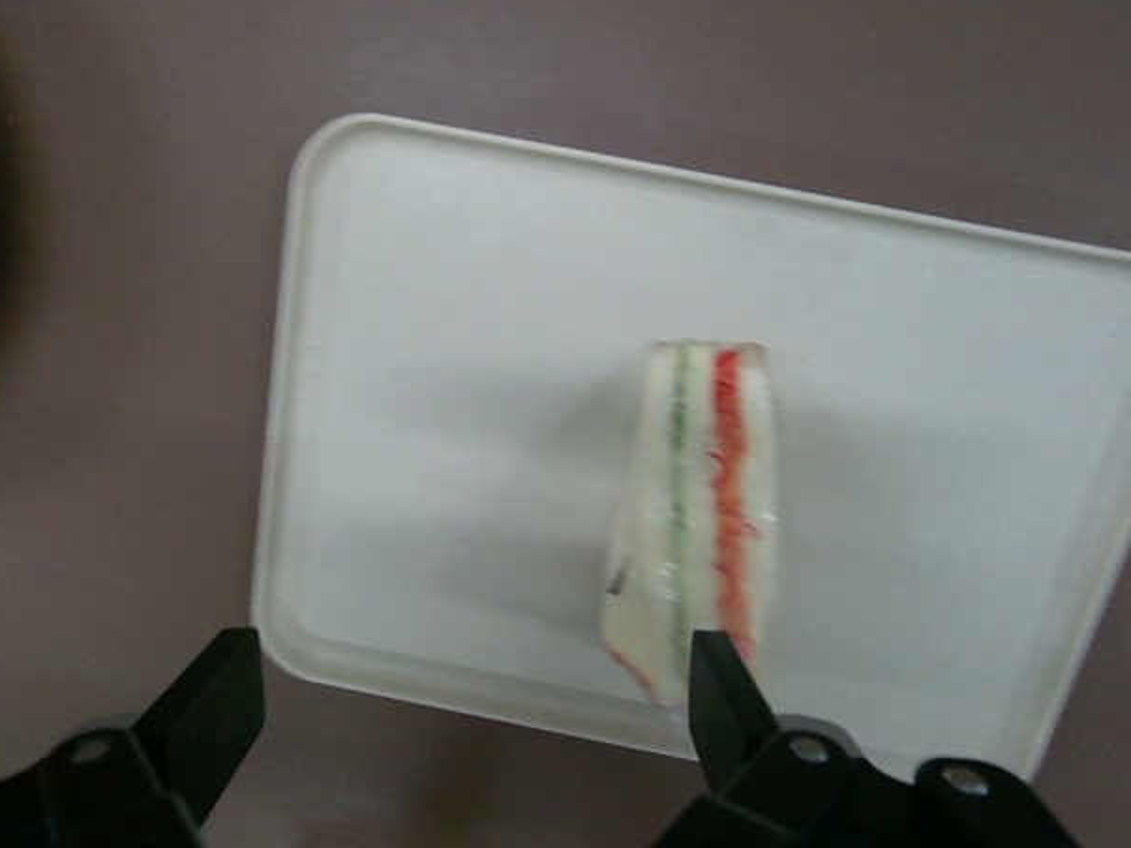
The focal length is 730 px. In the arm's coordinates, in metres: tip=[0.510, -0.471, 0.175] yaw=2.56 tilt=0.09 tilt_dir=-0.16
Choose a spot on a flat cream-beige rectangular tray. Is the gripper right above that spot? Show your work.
Flat cream-beige rectangular tray: at (475, 378)
Where the gripper would land: (538, 446)
Error right in the picture ≈ -0.028 m
Error up in the picture ≈ 0.032 m
Picture right, in the arm's axes = (cos(yaw), sin(yaw)) = (cos(2.56), sin(2.56)) = (-0.836, 0.549)
Picture up, in the arm's axes = (-sin(yaw), cos(yaw)) = (-0.549, -0.836)
Move = error right * picture right + error up * picture up = -0.028 * (-0.836, 0.549) + 0.032 * (-0.549, -0.836) = (0.006, -0.042) m
Goal = tip + move = (0.510, -0.471) + (0.006, -0.042) = (0.516, -0.513) m
Length of the move = sqrt(0.006^2 + (-0.042)^2) = 0.042 m
Lined up (within 0.02 m)? 0.042 >= 0.02, so no
